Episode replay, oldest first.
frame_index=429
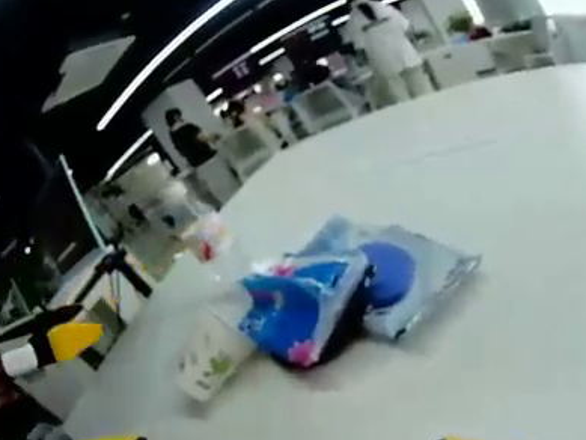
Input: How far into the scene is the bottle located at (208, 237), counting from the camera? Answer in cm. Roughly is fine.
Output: 42 cm
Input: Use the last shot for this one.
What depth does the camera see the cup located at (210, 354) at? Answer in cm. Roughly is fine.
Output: 27 cm
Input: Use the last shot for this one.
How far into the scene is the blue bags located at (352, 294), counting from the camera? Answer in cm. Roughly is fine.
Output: 26 cm
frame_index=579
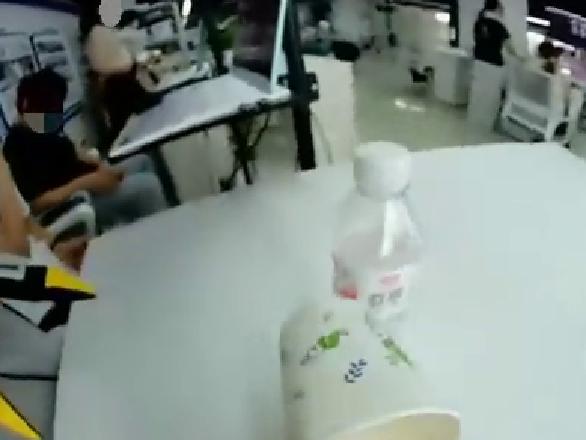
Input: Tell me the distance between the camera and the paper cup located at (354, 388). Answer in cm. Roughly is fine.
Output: 9 cm
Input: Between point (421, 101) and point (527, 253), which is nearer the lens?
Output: point (527, 253)
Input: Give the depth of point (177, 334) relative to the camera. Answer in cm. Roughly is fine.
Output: 29 cm
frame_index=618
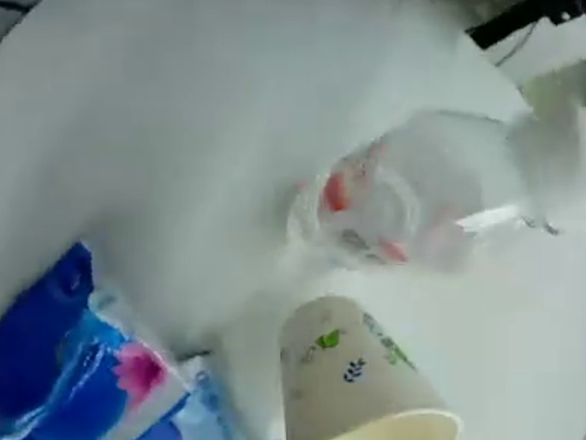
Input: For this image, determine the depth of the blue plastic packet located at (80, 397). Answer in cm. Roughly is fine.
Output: 12 cm
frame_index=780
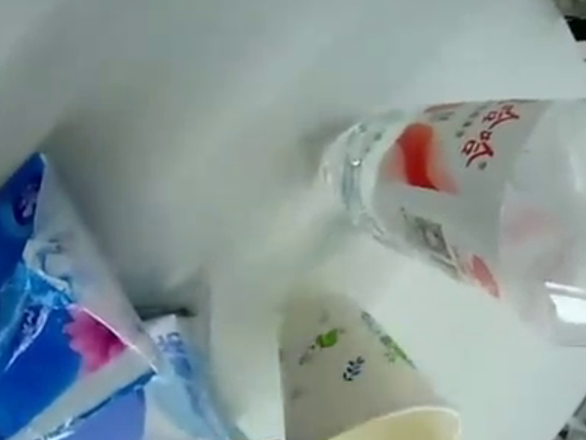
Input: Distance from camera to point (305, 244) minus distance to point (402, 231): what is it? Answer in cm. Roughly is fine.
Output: 7 cm
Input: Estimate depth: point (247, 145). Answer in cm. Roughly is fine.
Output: 15 cm
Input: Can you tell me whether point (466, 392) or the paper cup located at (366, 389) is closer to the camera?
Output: the paper cup located at (366, 389)
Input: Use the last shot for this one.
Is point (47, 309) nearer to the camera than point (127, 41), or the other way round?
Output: point (47, 309)
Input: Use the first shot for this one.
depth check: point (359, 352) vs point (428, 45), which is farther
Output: point (428, 45)
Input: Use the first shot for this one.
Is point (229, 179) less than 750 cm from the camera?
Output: yes
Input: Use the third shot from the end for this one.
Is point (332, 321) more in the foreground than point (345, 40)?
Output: yes
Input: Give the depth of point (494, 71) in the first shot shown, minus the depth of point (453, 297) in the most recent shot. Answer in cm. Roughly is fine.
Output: 236 cm
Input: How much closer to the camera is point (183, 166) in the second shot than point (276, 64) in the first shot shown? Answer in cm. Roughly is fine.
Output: 177 cm
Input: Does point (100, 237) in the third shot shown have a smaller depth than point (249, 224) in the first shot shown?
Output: yes
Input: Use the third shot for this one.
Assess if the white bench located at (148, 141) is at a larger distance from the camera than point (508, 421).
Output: no
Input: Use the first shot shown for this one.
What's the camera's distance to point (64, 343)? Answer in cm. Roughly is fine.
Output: 20 cm
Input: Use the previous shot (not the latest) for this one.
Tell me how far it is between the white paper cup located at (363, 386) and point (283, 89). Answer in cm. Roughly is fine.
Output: 20 cm
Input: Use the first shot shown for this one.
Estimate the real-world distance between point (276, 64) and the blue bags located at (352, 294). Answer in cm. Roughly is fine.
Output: 380 cm
